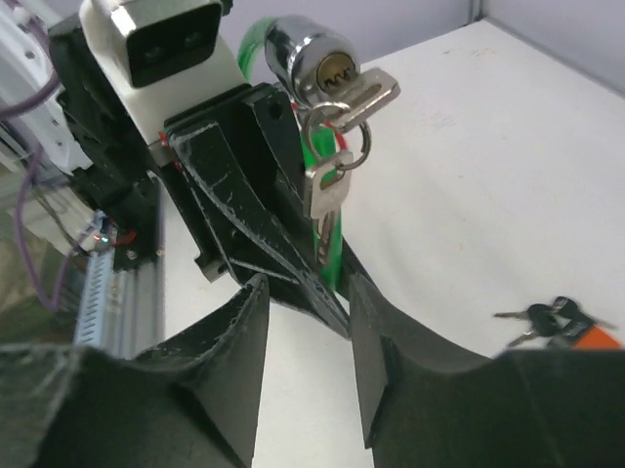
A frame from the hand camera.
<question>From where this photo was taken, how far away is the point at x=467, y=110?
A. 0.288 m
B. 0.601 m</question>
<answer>B</answer>
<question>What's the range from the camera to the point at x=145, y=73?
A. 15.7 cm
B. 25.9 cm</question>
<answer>A</answer>
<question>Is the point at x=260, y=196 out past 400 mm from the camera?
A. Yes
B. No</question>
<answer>B</answer>
